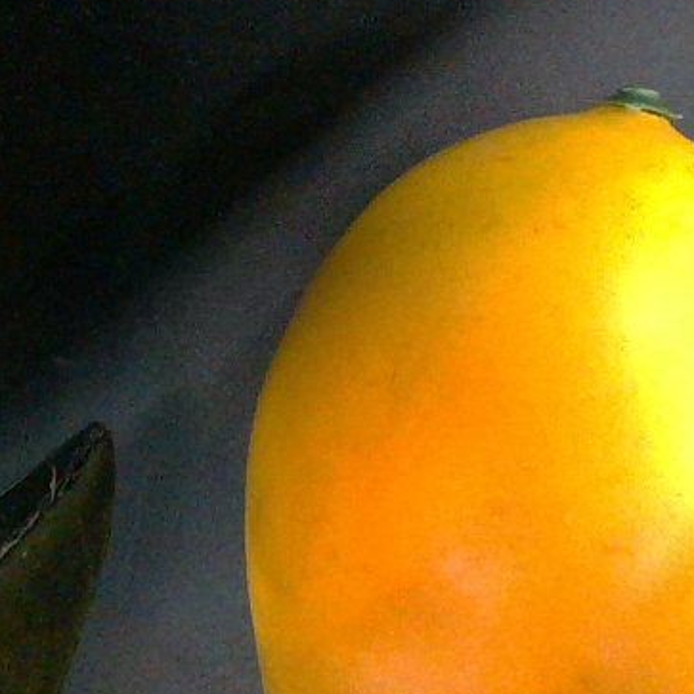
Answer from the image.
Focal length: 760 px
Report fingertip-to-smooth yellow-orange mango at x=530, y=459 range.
0.038m
